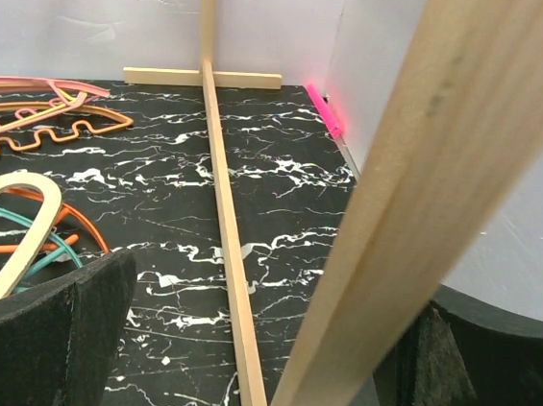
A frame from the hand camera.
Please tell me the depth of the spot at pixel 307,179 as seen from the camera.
20.0in
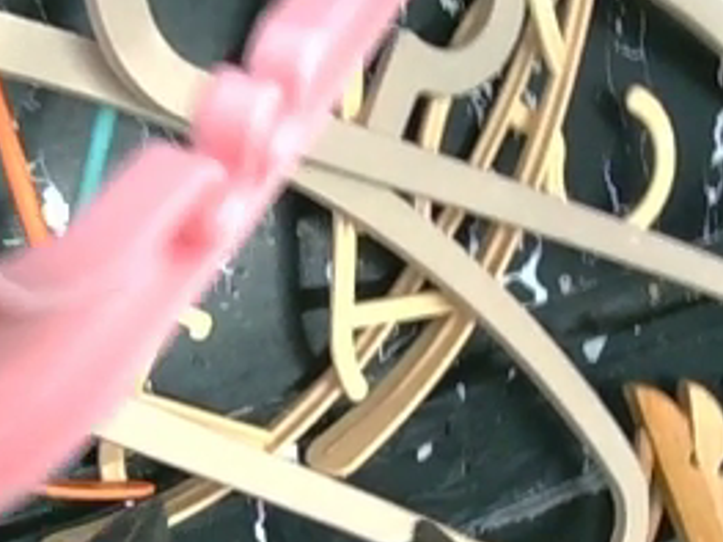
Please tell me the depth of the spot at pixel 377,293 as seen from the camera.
16.2in
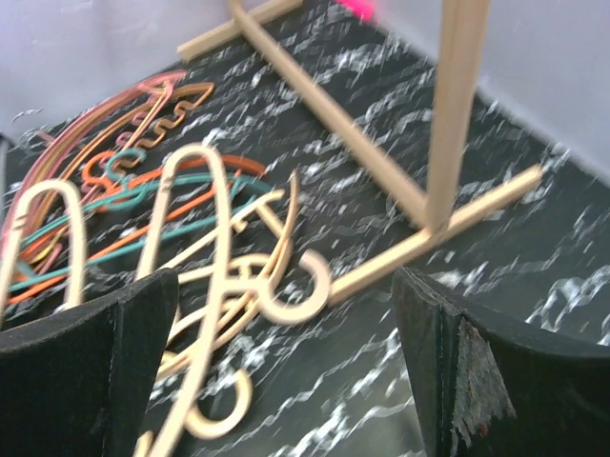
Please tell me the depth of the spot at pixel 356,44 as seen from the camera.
25.3in
